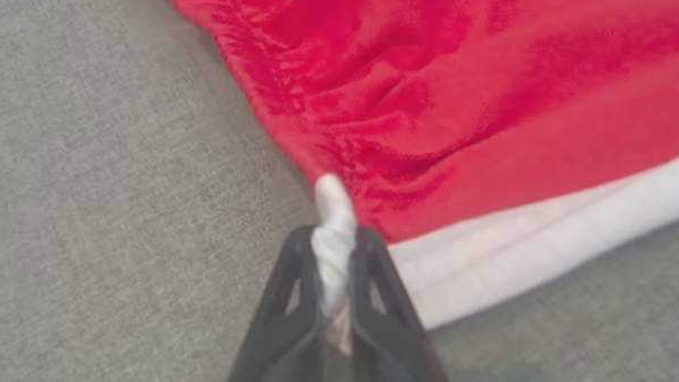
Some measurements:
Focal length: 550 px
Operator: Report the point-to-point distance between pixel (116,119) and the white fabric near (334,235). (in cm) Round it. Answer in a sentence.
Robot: The distance of pixel (116,119) from the white fabric near (334,235) is about 8cm.
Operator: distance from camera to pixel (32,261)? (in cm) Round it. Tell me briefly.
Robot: The image puts pixel (32,261) at a depth of 14cm.
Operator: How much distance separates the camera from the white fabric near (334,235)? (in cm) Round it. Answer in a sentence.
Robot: The distance between the lens and the white fabric near (334,235) is 10cm.
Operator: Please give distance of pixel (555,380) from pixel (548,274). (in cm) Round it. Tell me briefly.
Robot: Taking depth into account, pixel (555,380) and pixel (548,274) are 2cm apart.
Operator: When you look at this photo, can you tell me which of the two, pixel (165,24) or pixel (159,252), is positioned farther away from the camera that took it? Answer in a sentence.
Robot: Between pixel (165,24) and pixel (159,252), the more distant from the lens is pixel (165,24).
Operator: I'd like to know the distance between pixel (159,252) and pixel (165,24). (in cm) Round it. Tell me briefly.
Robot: The straight-line distance between pixel (159,252) and pixel (165,24) is 7cm.
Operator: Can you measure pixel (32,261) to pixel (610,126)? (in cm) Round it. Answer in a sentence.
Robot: The actual distance between pixel (32,261) and pixel (610,126) is close to 14cm.
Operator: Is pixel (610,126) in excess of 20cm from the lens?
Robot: no
